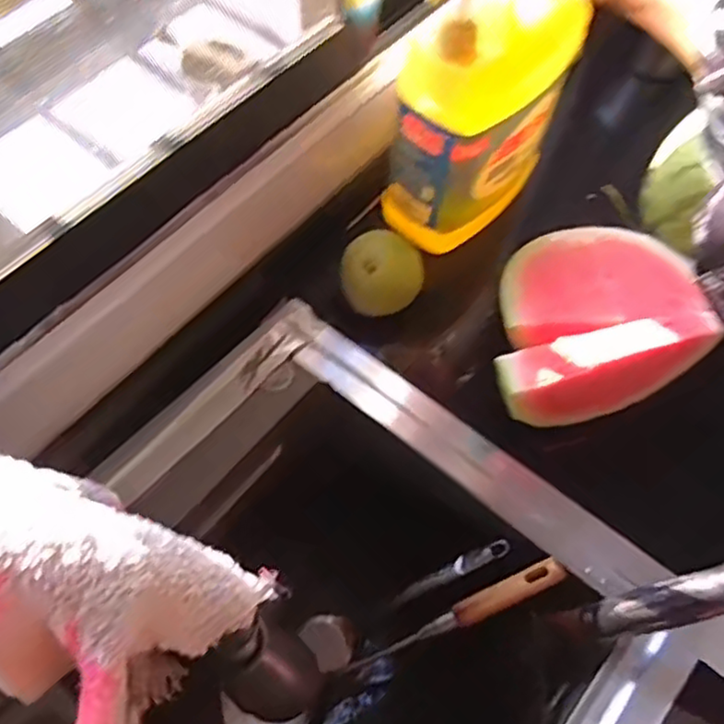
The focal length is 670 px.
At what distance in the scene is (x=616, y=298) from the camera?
0.625 meters

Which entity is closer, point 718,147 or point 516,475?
point 718,147

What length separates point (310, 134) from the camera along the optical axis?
2.067 feet

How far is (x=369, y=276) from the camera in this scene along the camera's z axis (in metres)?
0.659

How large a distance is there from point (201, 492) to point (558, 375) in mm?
341

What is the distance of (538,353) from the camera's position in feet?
1.906

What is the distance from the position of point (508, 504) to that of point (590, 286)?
21.6 cm

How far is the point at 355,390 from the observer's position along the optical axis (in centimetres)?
66.7

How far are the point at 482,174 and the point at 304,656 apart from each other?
1.498ft

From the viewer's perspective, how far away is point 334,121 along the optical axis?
2.041ft

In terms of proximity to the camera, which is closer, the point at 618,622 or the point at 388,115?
the point at 618,622

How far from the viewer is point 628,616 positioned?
52.1cm

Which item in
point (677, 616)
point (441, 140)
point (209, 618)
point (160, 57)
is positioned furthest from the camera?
point (160, 57)

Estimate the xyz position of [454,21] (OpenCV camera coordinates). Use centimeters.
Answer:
(7.0, -25.8, 52.9)

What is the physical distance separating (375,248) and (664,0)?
325 millimetres

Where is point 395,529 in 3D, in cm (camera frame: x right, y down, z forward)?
(3.4, 17.0, 67.6)

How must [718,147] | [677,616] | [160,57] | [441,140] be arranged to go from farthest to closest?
[160,57] > [441,140] > [677,616] > [718,147]

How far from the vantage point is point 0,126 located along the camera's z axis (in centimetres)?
65.4

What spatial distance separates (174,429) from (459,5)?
0.433 meters

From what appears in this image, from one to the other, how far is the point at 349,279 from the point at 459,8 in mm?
250

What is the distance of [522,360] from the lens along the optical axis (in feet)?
1.903

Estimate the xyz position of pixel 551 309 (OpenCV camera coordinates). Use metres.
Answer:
(0.172, -0.048, 0.622)
